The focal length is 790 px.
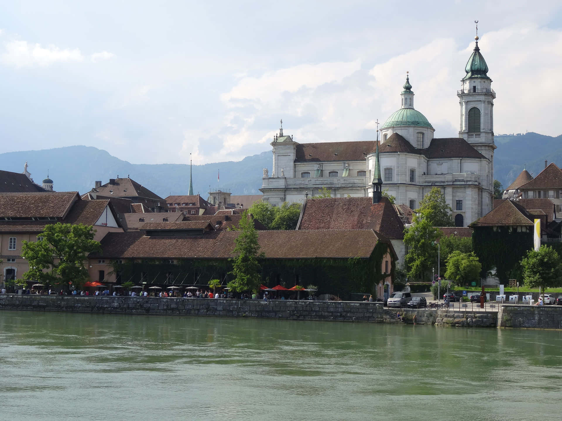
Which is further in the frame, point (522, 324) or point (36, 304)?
point (36, 304)

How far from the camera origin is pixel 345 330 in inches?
1957

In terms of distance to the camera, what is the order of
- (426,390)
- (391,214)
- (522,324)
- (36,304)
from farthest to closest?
(391,214), (36,304), (522,324), (426,390)

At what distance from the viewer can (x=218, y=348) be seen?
4094cm

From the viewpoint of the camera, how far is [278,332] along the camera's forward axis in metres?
48.0

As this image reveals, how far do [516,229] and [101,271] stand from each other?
36894 millimetres

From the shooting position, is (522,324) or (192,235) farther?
(192,235)

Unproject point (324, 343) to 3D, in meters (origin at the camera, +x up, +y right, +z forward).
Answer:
(-7.33, 2.38, 43.59)

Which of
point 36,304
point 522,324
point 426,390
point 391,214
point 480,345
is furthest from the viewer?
point 391,214

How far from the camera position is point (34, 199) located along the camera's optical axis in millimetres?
74250

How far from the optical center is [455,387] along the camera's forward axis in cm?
3125

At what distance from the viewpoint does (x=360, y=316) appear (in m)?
54.3

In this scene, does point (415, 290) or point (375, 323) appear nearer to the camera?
point (375, 323)

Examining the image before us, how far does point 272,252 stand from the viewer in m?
63.6

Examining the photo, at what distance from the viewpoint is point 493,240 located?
7206 cm

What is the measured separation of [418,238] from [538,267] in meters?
14.3

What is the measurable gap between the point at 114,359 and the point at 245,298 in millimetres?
22992

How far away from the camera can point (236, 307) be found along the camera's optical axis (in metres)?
57.4

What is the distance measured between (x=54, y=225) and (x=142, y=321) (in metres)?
15.6

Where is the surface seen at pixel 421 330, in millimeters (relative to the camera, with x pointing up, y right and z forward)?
(-7589, 8862, 49844)

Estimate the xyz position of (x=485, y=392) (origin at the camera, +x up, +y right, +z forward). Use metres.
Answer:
(-7.03, 7.88, 30.52)

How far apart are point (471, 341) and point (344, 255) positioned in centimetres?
1761

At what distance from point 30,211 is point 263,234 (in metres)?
22.1
